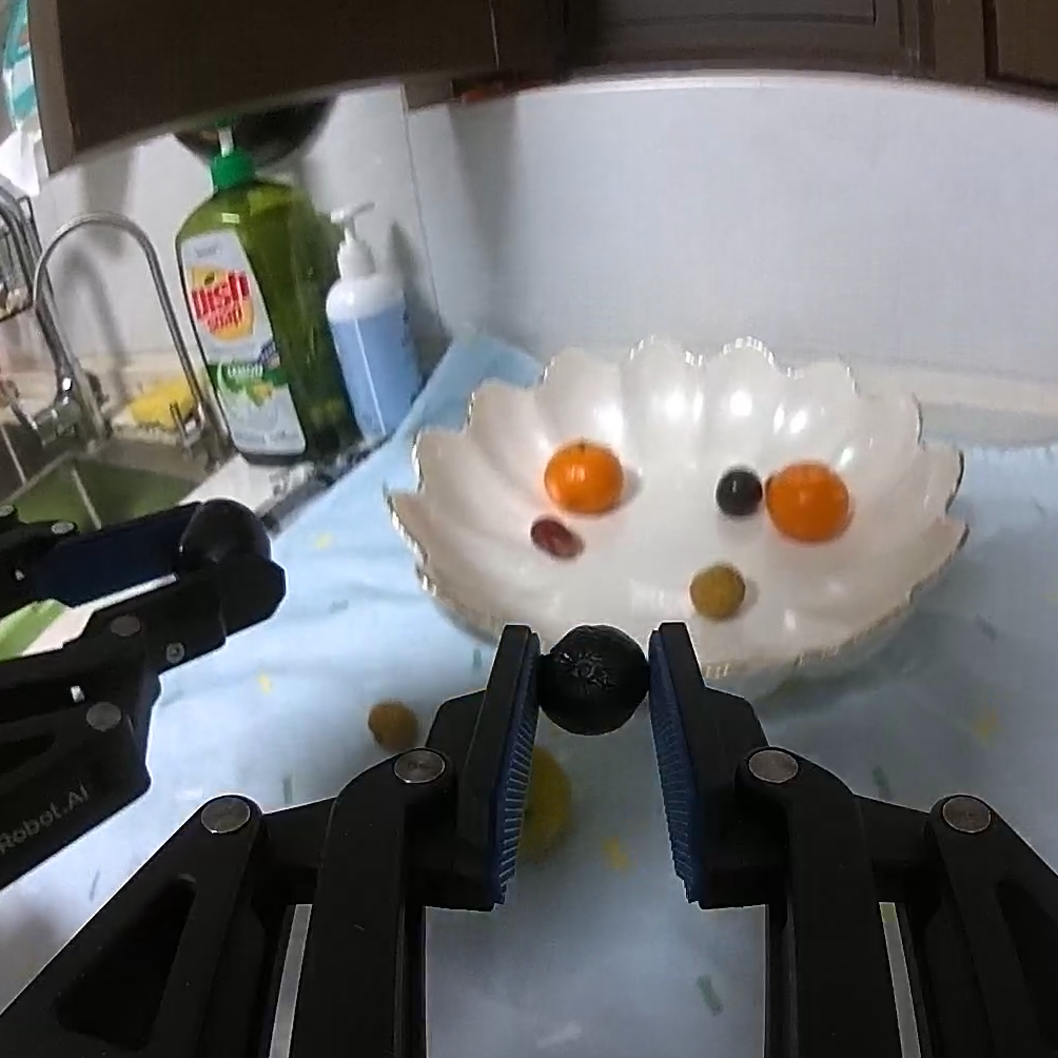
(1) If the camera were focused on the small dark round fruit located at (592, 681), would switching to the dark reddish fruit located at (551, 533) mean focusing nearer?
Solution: no
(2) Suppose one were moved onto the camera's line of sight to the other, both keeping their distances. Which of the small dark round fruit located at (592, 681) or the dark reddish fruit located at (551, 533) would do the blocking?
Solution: the small dark round fruit
